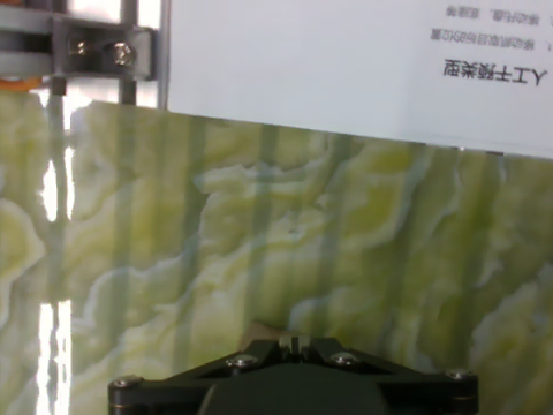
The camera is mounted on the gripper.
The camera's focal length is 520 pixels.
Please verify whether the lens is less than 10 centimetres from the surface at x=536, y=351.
no
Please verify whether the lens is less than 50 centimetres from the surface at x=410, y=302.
yes
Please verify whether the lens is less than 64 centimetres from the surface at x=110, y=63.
yes
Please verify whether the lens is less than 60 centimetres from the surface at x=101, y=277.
yes
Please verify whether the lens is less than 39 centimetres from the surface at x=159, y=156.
yes
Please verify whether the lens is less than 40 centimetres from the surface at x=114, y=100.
yes
